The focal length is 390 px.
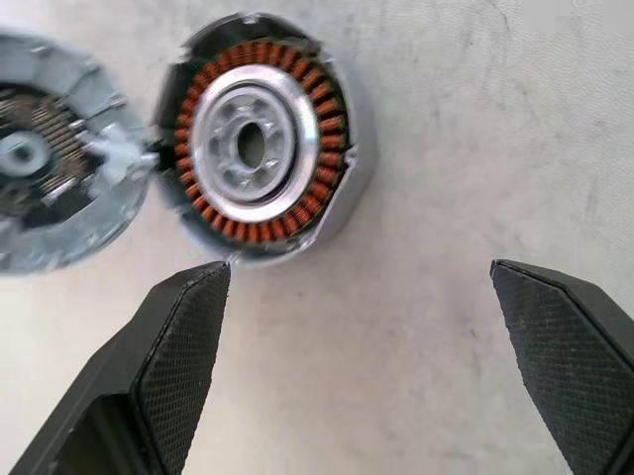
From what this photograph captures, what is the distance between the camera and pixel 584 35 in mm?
116

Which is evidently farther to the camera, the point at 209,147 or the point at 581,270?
the point at 209,147

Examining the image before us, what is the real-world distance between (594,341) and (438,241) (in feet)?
0.271

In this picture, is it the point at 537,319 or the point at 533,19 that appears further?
the point at 533,19

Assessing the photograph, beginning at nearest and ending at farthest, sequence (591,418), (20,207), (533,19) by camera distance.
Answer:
(591,418)
(533,19)
(20,207)

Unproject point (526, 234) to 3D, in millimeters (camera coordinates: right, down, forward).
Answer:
(71, -1, 132)

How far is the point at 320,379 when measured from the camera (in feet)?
0.599

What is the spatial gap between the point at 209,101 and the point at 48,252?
0.084 m

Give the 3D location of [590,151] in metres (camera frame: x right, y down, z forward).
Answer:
(0.085, -0.027, 0.121)

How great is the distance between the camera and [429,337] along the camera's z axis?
155 mm

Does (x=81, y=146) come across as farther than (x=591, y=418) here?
Yes

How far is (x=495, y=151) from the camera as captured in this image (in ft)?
0.437

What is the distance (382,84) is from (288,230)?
66 millimetres

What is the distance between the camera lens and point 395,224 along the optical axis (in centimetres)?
15.3

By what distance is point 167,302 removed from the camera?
7.4 centimetres

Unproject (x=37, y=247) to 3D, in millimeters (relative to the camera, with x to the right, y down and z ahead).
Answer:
(-104, 4, 143)

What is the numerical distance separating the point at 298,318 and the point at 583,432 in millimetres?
127

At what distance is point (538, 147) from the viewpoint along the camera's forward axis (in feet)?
0.418

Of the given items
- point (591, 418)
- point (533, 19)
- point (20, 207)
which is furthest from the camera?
point (20, 207)

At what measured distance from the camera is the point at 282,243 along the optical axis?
15.3 centimetres

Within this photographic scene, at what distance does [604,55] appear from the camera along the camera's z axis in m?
0.114

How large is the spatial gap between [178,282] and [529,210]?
4.46 inches

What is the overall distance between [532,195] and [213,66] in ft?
0.415
